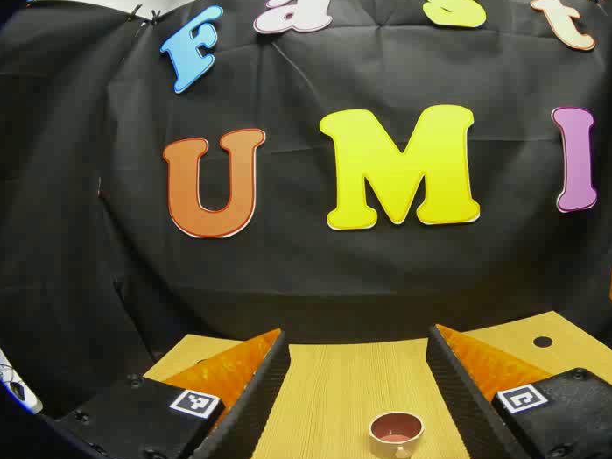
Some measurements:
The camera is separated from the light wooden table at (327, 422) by 33 centimeters.
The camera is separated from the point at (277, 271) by 66 centimeters.
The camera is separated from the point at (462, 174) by 54 centimeters.
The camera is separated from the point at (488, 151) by 52 centimeters.
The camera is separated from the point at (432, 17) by 46 centimeters.
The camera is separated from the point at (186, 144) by 69 centimeters.
